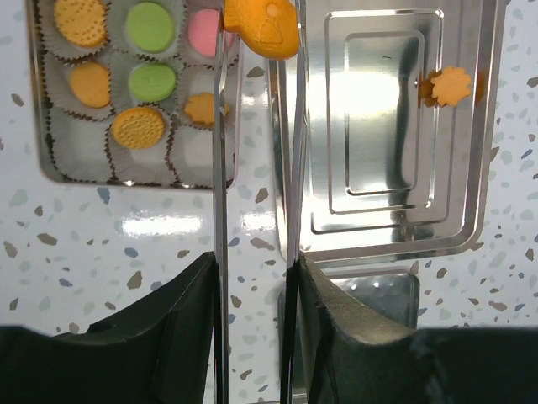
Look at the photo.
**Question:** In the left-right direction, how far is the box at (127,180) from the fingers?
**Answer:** left: 142mm

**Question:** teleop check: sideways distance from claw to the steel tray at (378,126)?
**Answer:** right: 130mm

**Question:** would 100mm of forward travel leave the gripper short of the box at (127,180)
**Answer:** yes

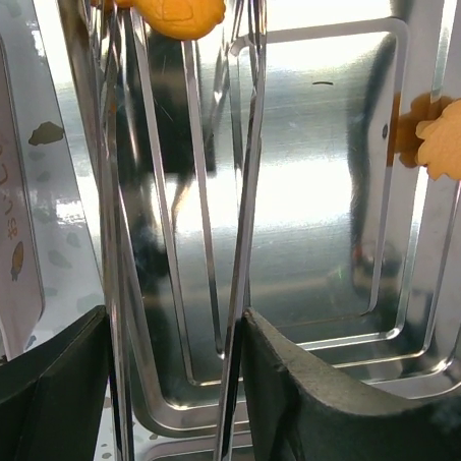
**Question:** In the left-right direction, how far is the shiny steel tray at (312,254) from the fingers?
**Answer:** right: 81mm

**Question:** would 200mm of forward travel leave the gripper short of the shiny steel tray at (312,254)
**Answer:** no

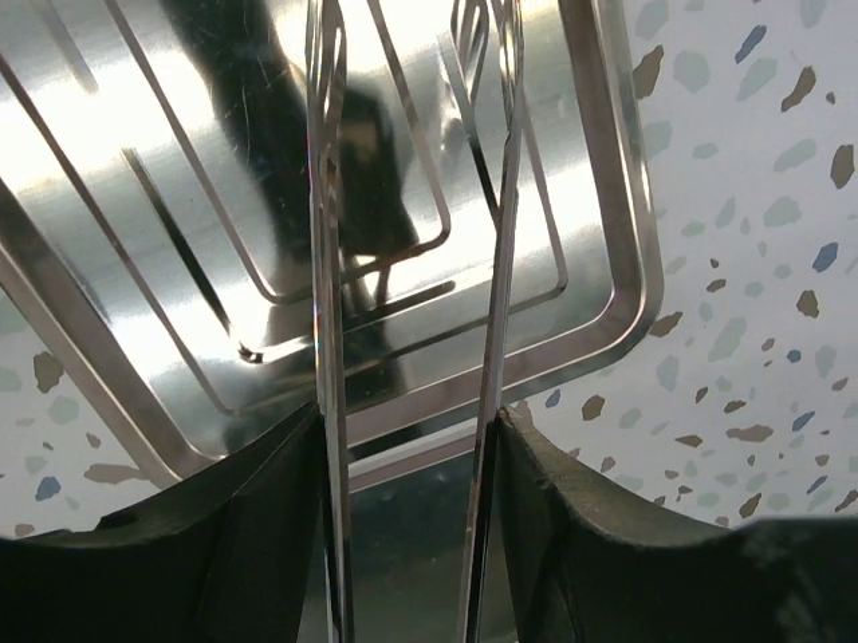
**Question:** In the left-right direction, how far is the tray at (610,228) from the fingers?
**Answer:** right: 88mm

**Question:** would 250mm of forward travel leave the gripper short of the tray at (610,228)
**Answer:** no

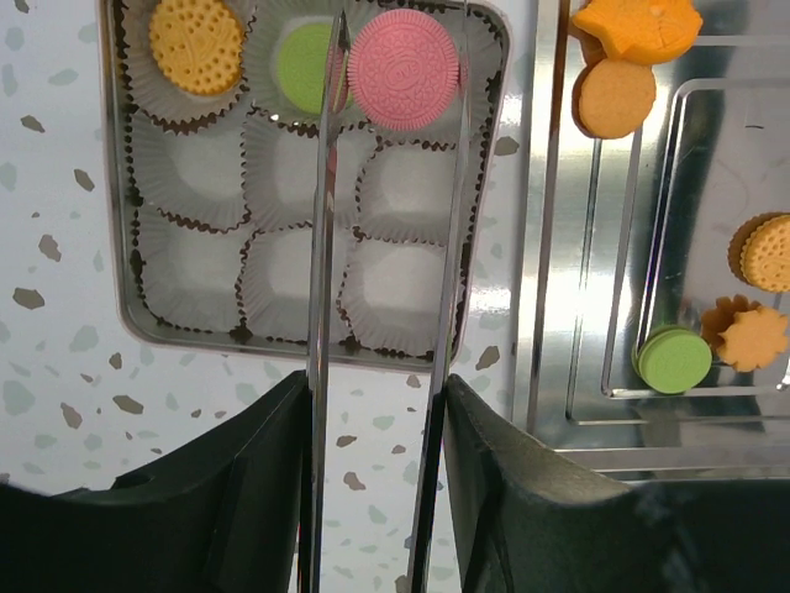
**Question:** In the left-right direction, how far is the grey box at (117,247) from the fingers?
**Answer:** left: 136mm

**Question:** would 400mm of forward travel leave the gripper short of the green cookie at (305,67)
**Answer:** no

